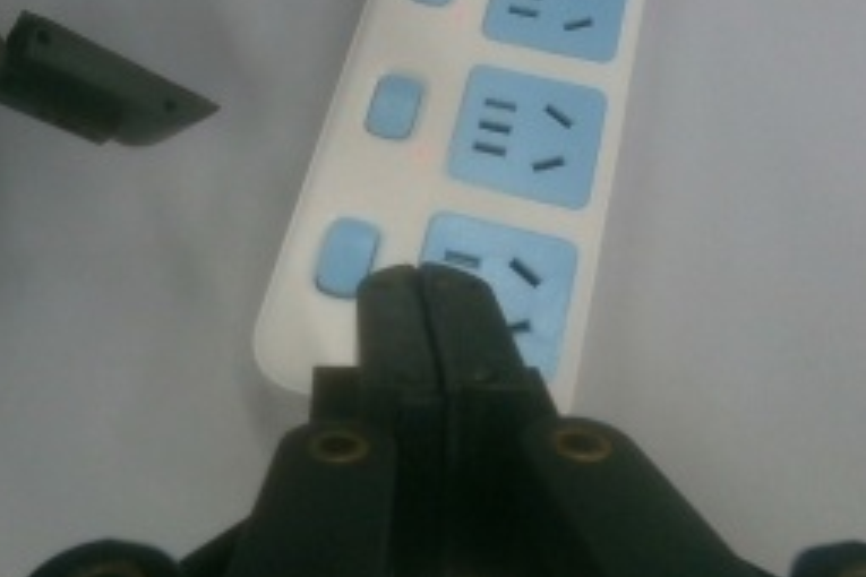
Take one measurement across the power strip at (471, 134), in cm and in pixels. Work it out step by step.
Actual size ≈ 7.0 cm
Endpoints: (330, 109), (614, 160)
Size in pixels = √((614 − 330)² + (160 − 109)²) = 289 px
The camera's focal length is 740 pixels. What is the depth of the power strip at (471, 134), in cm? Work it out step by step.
Depth = focal length × actual size ÷ size in pixels = 740 × 7.0 ÷ 289 = 17.9 cm
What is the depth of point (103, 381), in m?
0.190
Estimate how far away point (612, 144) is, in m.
0.176
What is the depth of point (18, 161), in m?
0.212
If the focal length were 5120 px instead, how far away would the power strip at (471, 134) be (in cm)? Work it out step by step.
Depth = focal length × actual size ÷ size in pixels = 5120 × 7.0 ÷ 289 = 124.0 cm
